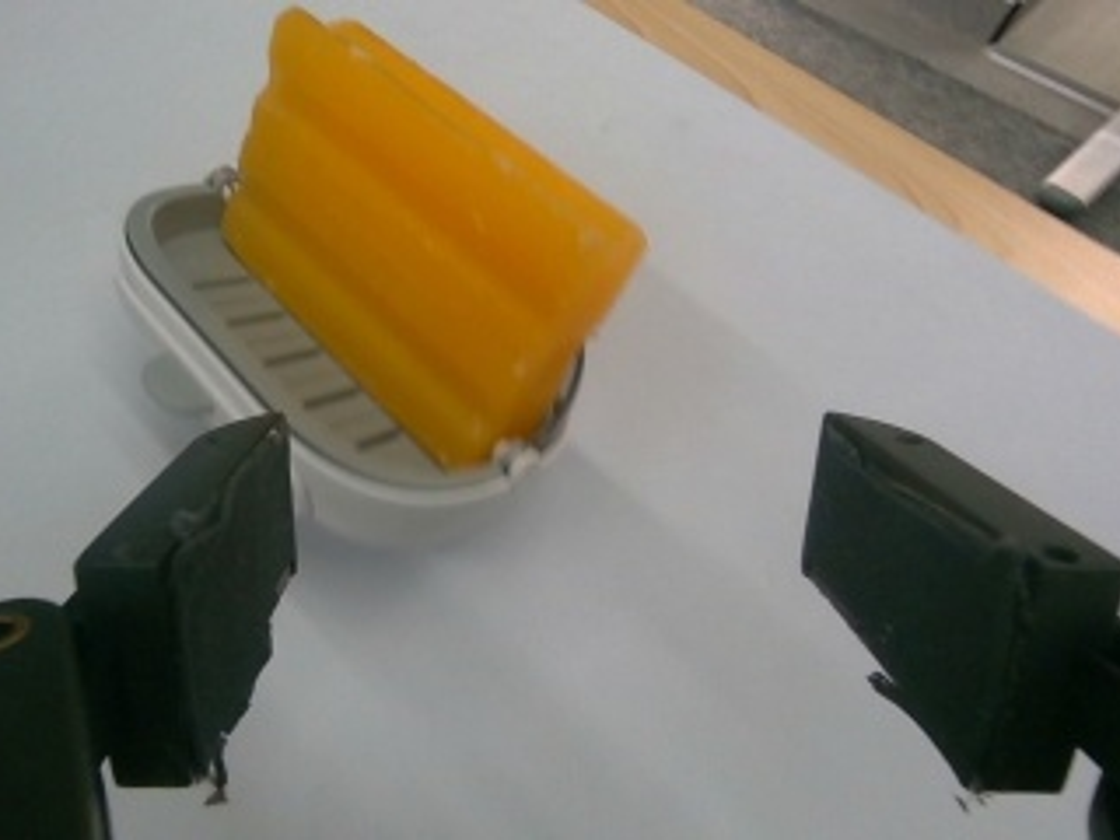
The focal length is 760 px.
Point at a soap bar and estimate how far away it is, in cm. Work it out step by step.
Pixel: (439, 253)
Endpoints: (321, 341), (484, 118)
Span in pixels = sqrt((484 - 321)^2 + (341 - 118)^2) = 276 px
Actual span ≈ 6.9 cm
Distance = focal length * actual span / span in pixels = 760 * 6.9 / 276 = 19.0 cm
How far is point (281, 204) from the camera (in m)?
0.203
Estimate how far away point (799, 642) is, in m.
0.202
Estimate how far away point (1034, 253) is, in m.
0.287
